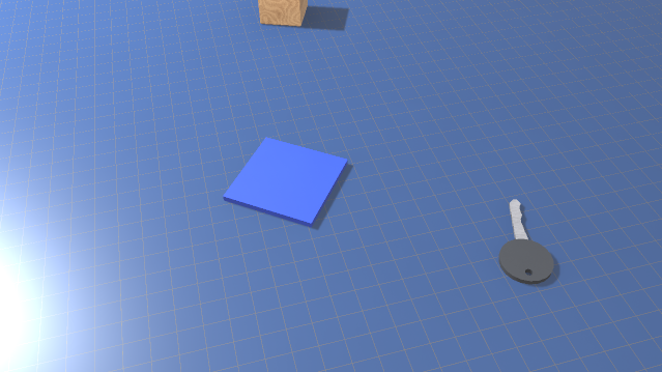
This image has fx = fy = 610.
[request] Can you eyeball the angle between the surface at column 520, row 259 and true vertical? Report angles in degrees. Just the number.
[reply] 90
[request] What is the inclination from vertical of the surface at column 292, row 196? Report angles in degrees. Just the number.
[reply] 90
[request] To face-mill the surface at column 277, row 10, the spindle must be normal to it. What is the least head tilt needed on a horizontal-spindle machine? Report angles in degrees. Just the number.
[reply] 0
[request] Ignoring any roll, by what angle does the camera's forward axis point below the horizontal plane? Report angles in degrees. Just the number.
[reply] 46
